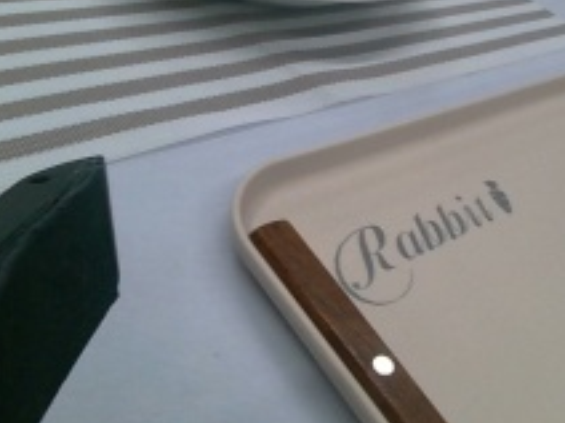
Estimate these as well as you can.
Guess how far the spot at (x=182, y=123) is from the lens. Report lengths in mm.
248 mm, roughly.

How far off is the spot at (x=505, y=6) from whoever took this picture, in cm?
42.4 cm or so.

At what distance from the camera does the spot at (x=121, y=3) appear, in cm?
Depth: 30.7 cm.

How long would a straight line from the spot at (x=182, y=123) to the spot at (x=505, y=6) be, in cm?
About 30.1 cm.

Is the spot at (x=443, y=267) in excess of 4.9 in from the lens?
yes

